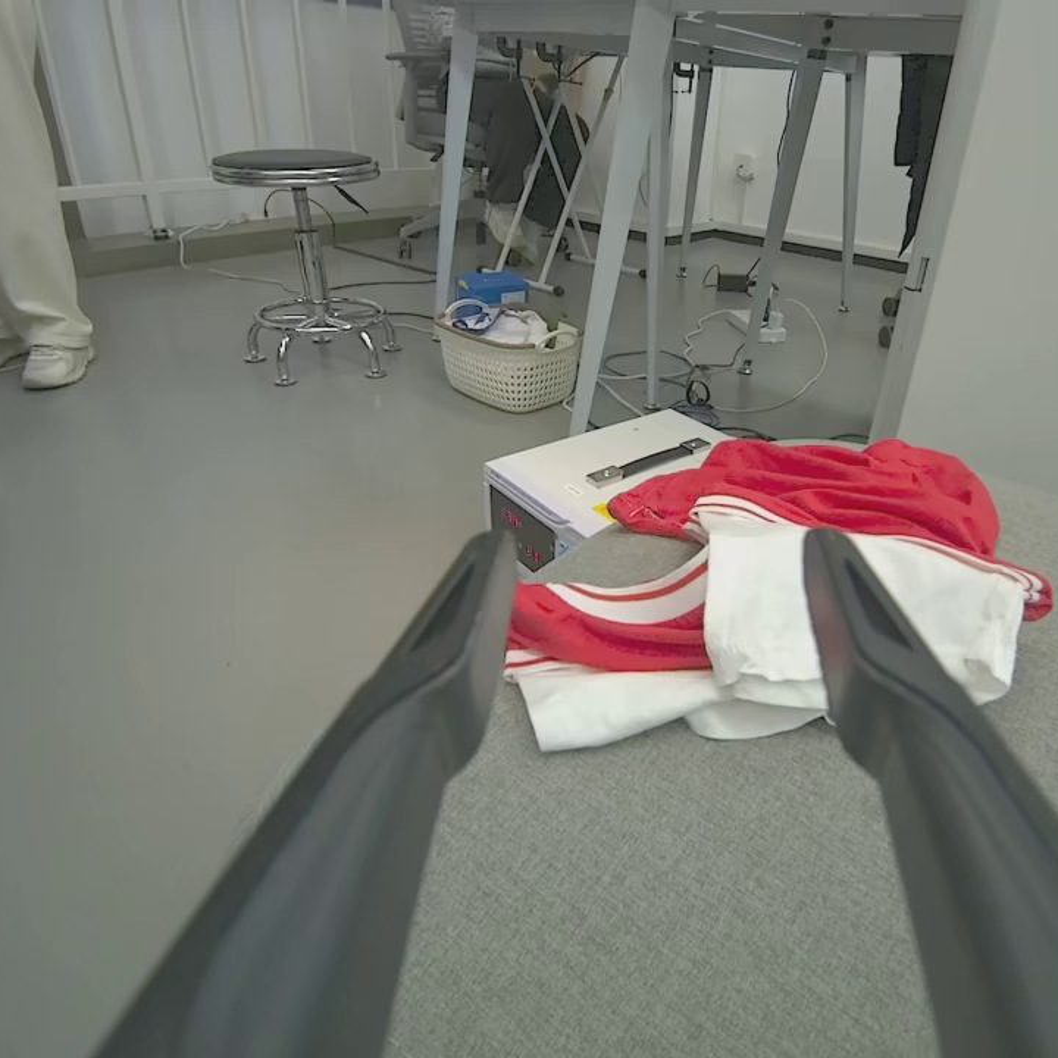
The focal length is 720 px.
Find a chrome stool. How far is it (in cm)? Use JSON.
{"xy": [318, 313], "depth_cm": 162.3}
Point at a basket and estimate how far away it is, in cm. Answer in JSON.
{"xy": [515, 376], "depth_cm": 142.3}
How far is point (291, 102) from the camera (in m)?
2.526
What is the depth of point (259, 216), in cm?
266.7
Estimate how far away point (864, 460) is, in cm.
42.7
